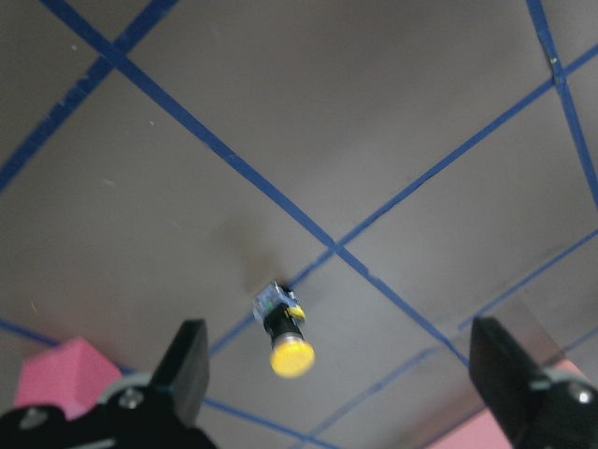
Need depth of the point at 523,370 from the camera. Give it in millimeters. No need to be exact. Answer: Somewhere near 110 mm.
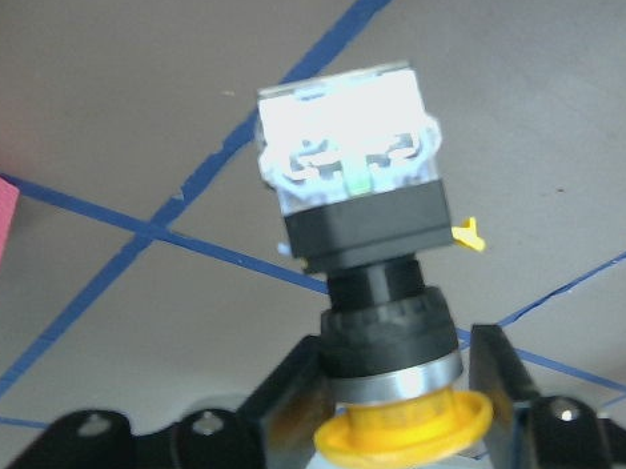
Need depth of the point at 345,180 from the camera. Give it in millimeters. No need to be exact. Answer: Somewhere near 119 mm.
